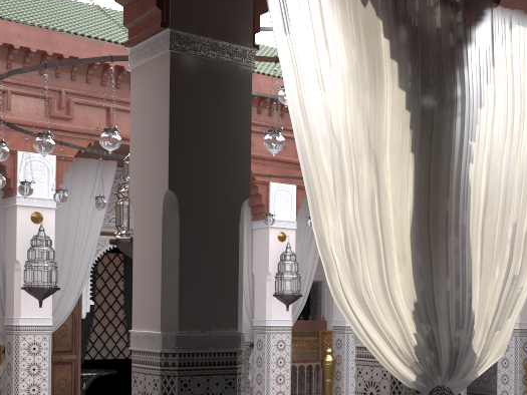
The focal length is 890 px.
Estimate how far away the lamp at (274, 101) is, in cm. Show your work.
Edge pixels: (268, 56), (276, 155)
Actual span ≈ 36.7 cm
Span in the image = √((276 - 268)² + (155 - 56)²) = 99 px
Distance from the camera = focal length · actual span / span in the image = 890 · 36.7 / 99 = 329.9 cm
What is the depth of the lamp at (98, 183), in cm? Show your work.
Edge pixels: (100, 157), (100, 210)
Actual span ≈ 32.3 cm
Span in the image = 210 - 157 = 53 px
Distance from the camera = focal length · actual span / span in the image = 890 · 32.3 / 53 = 542.4 cm
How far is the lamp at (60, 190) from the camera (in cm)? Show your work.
Edge pixels: (62, 146), (62, 205)
Actual span ≈ 33.2 cm
Span in the image = 205 - 146 = 59 px
Distance from the camera = focal length · actual span / span in the image = 890 · 33.2 / 59 = 500.8 cm
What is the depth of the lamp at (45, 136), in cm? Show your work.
Edge pixels: (45, 68), (44, 156)
Actual span ≈ 33.9 cm
Span in the image = √((45 - 44)² + (156 - 68)²) = 88 px
Distance from the camera = focal length · actual span / span in the image = 890 · 33.9 / 88 = 342.9 cm
